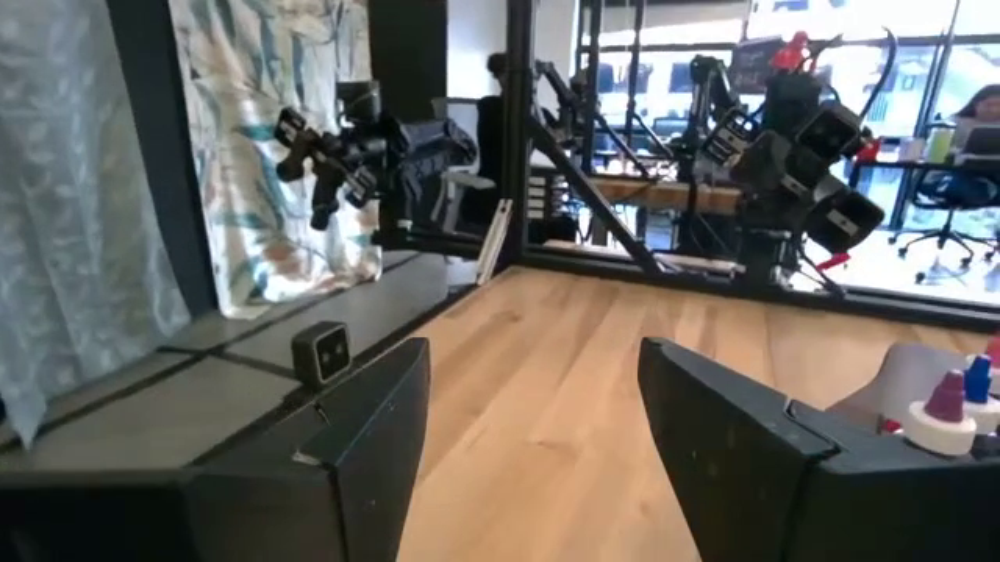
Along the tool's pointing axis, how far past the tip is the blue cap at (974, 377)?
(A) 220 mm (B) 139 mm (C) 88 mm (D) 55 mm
B
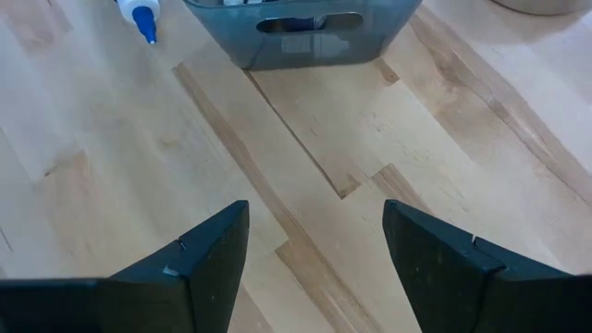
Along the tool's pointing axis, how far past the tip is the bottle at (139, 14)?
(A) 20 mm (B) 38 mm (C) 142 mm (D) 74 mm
C
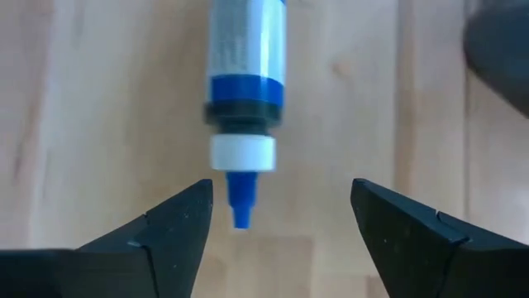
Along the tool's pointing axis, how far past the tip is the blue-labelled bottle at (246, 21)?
21 mm
